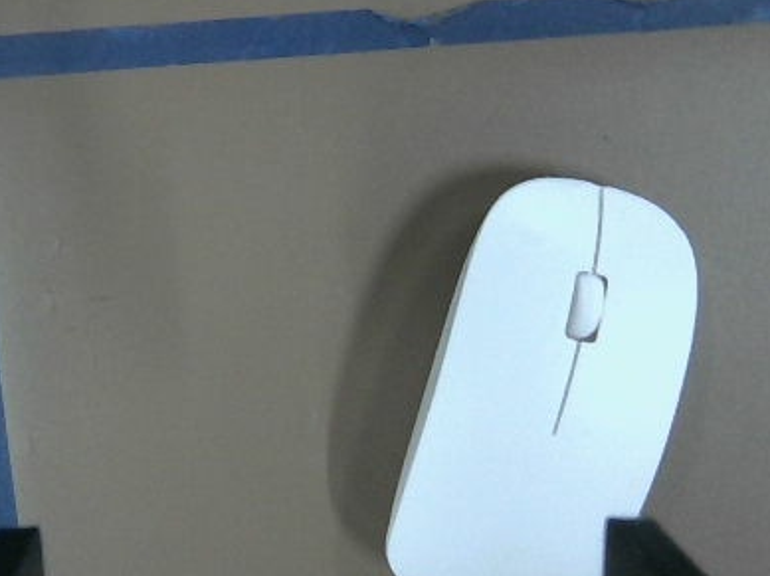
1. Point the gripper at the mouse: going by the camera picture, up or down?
up
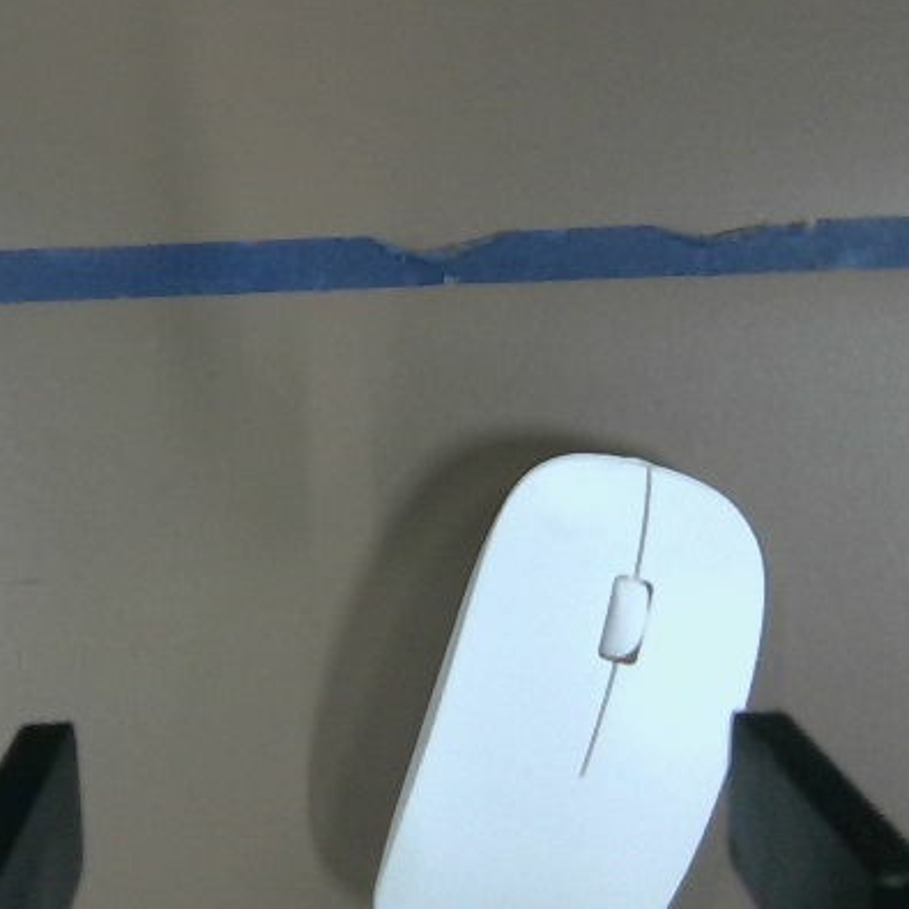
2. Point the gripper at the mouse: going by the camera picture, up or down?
down
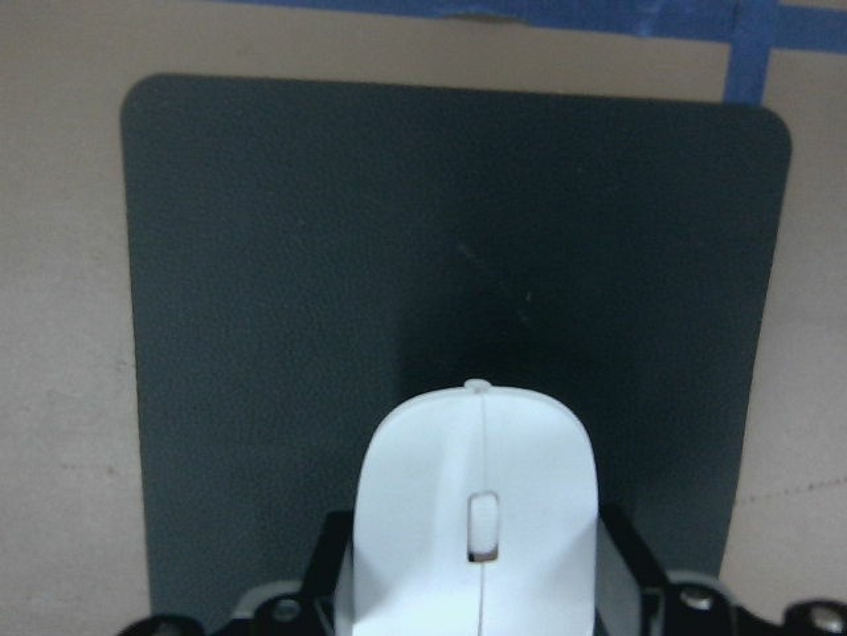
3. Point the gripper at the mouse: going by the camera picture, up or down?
up
